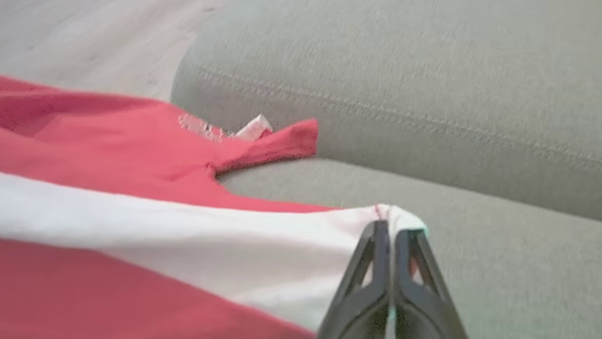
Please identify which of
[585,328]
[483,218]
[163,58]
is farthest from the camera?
[163,58]

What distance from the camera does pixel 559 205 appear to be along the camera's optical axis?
13.37 inches

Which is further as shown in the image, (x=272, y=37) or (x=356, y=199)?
(x=272, y=37)

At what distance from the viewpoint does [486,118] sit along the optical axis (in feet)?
1.175

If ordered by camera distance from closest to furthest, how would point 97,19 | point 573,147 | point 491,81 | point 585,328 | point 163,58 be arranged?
point 585,328
point 573,147
point 491,81
point 163,58
point 97,19

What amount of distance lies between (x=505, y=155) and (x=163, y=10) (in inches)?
46.23

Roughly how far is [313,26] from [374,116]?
0.126 meters

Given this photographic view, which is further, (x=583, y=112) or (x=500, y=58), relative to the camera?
(x=500, y=58)

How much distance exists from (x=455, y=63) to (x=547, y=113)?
0.100 m

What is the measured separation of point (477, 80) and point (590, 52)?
156 mm

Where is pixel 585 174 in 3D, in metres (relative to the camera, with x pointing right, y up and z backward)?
(0.252, -0.003, -0.332)

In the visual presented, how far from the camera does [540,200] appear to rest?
343mm

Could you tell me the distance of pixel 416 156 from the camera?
0.374 meters

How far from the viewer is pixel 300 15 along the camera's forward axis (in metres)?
0.461

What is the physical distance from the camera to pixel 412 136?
37.4cm

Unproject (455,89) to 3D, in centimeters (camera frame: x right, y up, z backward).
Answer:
(14.2, 7.5, -37.5)

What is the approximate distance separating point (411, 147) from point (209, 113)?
0.201 metres

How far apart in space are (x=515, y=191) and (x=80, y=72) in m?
1.012

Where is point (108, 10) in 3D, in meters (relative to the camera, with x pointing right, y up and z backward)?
(-0.516, 0.433, -1.297)

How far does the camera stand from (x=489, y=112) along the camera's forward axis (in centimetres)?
36.0

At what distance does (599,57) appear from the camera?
1.324ft

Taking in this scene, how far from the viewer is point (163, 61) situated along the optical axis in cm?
109.3

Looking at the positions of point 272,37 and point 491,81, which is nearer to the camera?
point 491,81
